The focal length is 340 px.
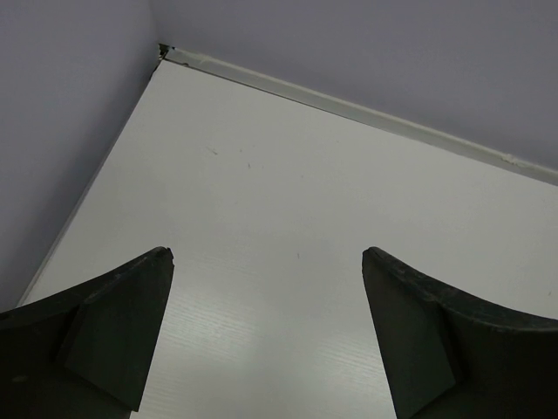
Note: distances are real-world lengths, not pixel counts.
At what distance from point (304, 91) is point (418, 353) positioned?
52.9 centimetres

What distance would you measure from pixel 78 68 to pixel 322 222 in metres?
0.352

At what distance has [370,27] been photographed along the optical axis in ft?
1.468

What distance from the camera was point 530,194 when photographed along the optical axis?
54.4 centimetres

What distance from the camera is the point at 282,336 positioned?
40.0cm

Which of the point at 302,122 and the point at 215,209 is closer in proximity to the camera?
the point at 215,209

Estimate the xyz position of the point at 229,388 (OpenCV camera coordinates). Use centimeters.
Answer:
(-5.6, 18.9, 37.0)

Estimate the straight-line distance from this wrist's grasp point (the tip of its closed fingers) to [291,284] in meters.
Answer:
0.286

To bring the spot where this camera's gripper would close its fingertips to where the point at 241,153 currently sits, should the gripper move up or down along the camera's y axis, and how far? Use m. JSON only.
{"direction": "up", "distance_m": 0.104}

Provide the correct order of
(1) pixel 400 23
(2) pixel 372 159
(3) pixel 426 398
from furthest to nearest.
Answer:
1. (2) pixel 372 159
2. (1) pixel 400 23
3. (3) pixel 426 398

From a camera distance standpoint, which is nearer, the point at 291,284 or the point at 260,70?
the point at 291,284

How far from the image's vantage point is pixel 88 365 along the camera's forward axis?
0.278ft

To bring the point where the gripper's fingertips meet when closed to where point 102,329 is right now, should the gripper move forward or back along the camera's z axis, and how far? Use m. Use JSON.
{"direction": "back", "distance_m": 0.058}

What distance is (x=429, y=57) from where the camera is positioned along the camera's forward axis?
0.462 meters

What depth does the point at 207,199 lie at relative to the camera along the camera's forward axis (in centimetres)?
45.3

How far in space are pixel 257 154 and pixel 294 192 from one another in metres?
0.077

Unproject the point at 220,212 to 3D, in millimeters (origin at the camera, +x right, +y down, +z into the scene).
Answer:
(-81, -2, 449)

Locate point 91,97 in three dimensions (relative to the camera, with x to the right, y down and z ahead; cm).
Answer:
(-24.5, -15.1, 43.6)

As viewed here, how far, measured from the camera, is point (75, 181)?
45.3 cm

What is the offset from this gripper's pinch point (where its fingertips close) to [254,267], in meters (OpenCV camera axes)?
(-0.028, 0.050, 0.278)

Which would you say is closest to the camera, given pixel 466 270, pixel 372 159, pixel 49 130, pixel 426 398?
pixel 426 398

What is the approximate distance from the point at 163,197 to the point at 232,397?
0.254m

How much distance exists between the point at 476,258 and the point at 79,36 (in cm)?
57.9

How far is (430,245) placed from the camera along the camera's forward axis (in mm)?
478

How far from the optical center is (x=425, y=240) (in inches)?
18.91

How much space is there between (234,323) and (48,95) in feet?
1.056

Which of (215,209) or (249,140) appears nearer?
(215,209)
